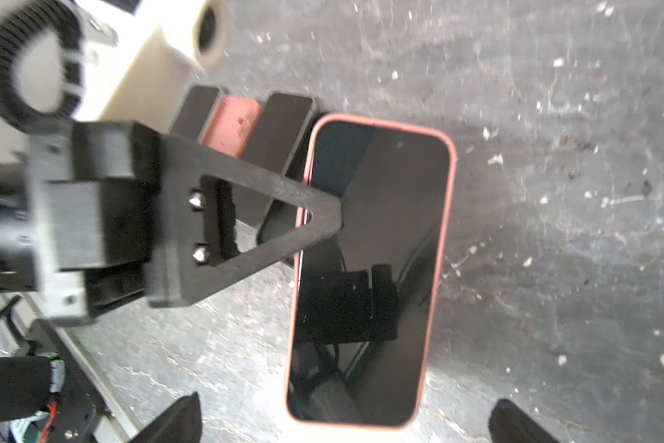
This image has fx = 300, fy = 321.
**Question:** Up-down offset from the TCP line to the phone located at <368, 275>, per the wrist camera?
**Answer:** About 0.4 cm up.

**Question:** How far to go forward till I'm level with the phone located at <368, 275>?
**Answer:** 6.8 cm from the fingertips.

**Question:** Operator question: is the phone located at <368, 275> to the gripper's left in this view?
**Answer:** No

